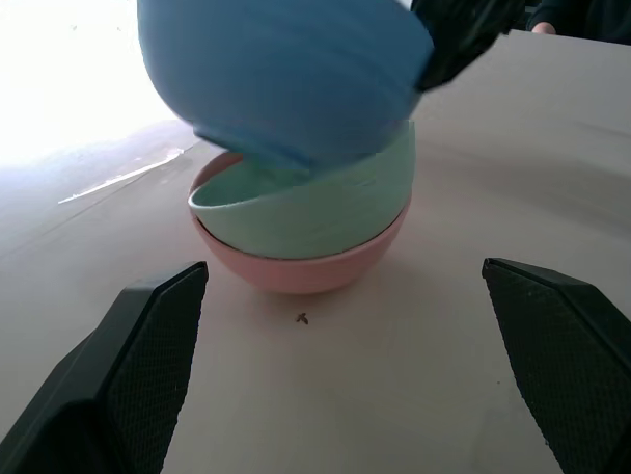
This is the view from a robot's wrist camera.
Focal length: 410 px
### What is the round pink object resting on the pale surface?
A bowl

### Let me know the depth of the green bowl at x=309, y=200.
Roughly 6.8 inches.

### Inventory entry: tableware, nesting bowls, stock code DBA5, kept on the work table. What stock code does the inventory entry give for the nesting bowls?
The stock code for the nesting bowls is DBA5.

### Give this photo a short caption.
Stacking colourful bowls on a pale table

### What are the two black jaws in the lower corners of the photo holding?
Nothing

